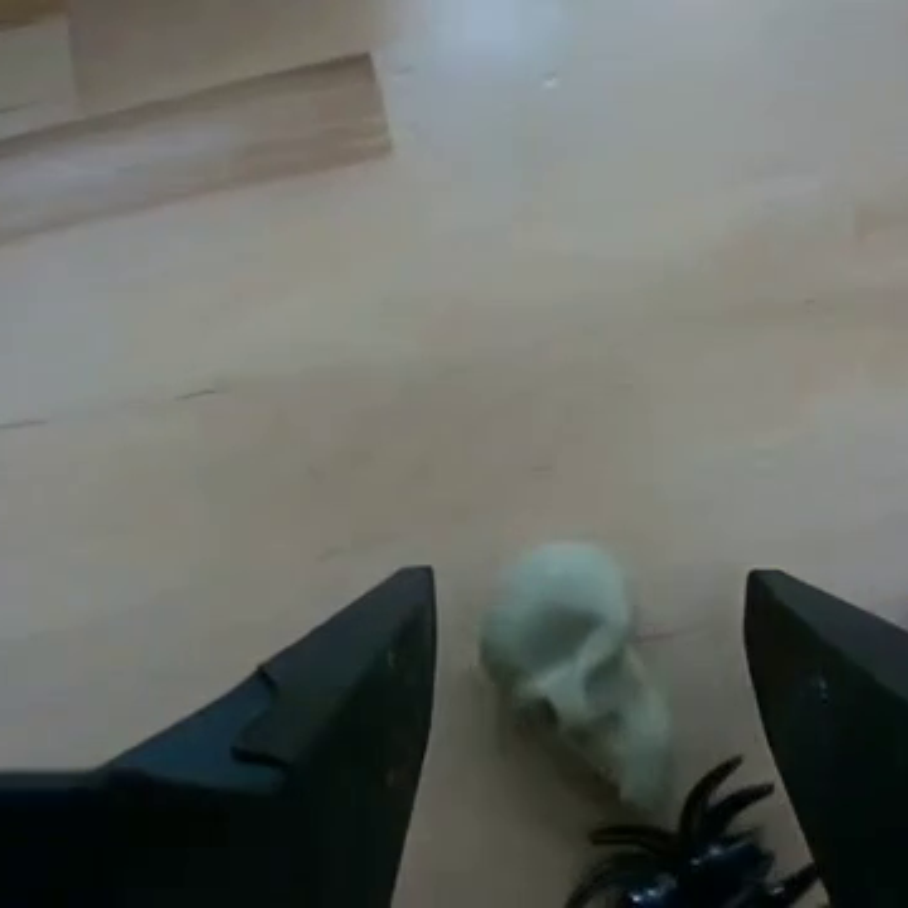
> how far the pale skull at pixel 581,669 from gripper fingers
0.4 inches.
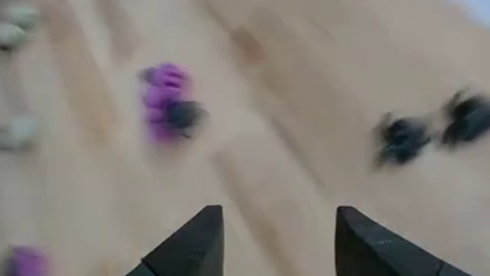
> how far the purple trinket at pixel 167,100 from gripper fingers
7.5 inches.
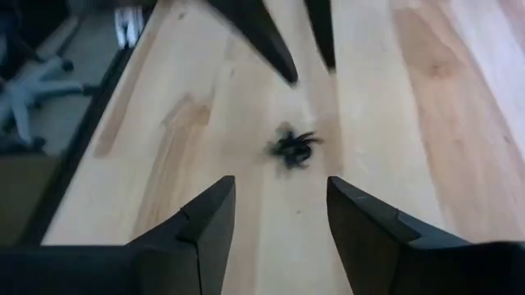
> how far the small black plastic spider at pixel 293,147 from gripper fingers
2.2 inches.
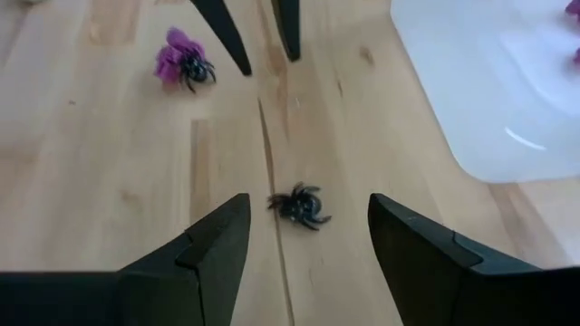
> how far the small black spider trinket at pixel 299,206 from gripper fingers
1.8 inches.
